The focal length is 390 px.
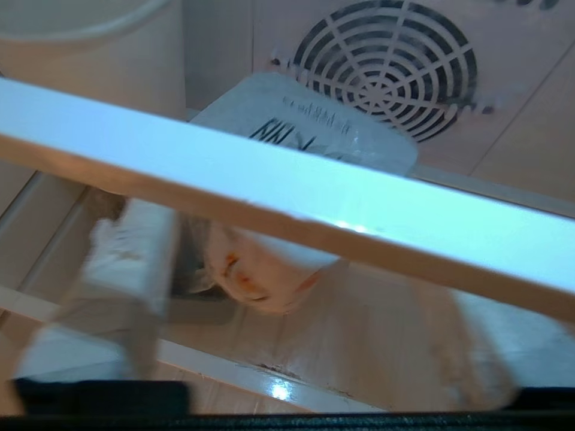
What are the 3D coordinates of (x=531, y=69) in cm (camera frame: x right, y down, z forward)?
(9.9, -6.0, 16.8)

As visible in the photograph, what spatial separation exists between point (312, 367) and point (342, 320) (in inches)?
1.69

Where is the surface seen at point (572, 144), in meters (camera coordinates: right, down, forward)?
(0.131, -0.033, 0.191)

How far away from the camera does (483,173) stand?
0.716 feet

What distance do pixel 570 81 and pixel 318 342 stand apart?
8.58 inches

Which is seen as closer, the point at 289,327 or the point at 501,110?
the point at 501,110

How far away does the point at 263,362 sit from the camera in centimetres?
28.8

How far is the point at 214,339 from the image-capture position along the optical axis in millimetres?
295

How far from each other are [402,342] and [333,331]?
2.05 inches

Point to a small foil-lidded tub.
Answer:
(259, 269)

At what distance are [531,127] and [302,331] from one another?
19.8 centimetres

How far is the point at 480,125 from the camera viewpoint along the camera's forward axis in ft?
0.645

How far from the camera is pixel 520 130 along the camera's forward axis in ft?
0.629

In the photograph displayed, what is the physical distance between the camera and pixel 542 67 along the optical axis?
167mm

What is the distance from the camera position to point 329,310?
30.9 cm

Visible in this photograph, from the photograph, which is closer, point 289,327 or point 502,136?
point 502,136

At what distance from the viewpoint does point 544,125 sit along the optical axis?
187mm
